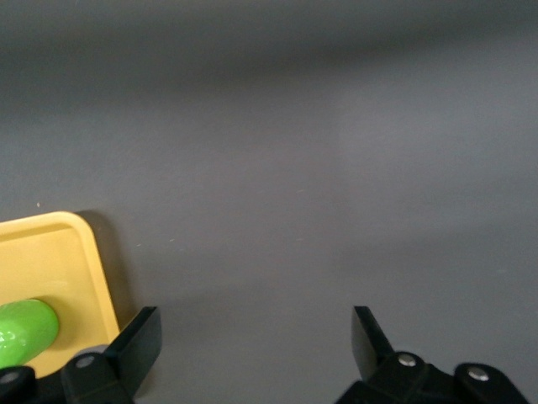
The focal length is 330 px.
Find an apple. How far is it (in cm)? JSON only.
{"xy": [26, 331], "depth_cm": 36.3}
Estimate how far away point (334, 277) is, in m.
0.439
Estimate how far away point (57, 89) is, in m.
0.393
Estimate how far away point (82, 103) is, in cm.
39.7
